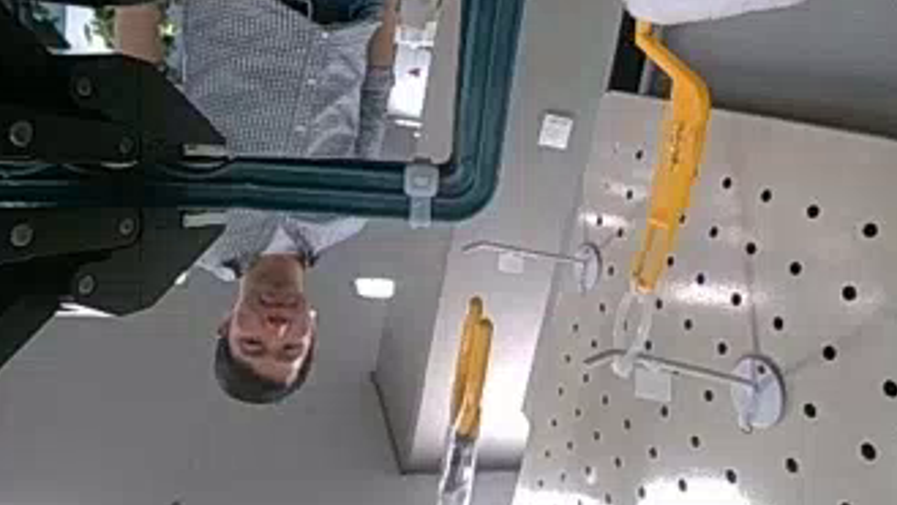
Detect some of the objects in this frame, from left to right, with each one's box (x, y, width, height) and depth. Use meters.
- yellow handled tool: [450, 298, 43, 141]; 0.424 m
- metal pegboard hook: [461, 240, 142, 52]; 0.459 m
- metal pegboard hook: [583, 349, 202, 85]; 0.296 m
- yellow handled tool: [630, 22, 82, 270]; 0.250 m

